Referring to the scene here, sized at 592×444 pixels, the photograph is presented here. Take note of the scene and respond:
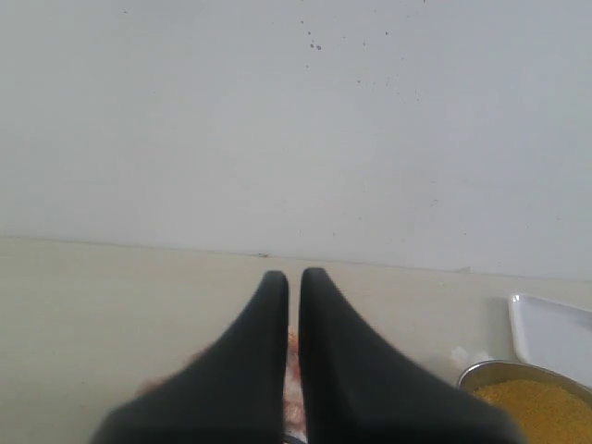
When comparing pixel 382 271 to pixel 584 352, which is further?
pixel 382 271

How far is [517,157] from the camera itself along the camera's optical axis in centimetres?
68.9

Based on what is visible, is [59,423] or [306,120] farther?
[306,120]

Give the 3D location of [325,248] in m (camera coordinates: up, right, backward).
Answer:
(-0.075, 0.049, -0.727)

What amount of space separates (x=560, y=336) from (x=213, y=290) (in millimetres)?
457

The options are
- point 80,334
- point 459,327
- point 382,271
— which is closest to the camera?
point 80,334

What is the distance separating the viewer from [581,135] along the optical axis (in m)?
0.681

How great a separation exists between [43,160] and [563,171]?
0.765 metres

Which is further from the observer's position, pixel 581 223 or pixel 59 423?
pixel 581 223

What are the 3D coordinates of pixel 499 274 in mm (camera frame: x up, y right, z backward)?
(-121, 343, -766)

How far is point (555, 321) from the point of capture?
0.634m

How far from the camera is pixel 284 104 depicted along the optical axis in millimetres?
636

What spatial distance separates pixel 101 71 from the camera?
60.1 centimetres

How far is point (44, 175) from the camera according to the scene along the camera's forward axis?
651mm

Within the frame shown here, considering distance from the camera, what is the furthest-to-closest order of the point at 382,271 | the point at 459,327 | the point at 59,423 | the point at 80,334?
the point at 382,271 → the point at 459,327 → the point at 80,334 → the point at 59,423

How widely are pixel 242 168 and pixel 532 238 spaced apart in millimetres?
480

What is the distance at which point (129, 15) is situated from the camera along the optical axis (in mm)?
579

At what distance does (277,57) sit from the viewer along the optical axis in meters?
0.611

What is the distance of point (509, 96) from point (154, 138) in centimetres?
50.6

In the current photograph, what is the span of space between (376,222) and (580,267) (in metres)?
0.363

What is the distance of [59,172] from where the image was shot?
2.134 feet

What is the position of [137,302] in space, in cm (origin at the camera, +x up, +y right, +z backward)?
(-12.2, -18.9, -55.1)

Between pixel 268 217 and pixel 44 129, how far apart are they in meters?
0.333
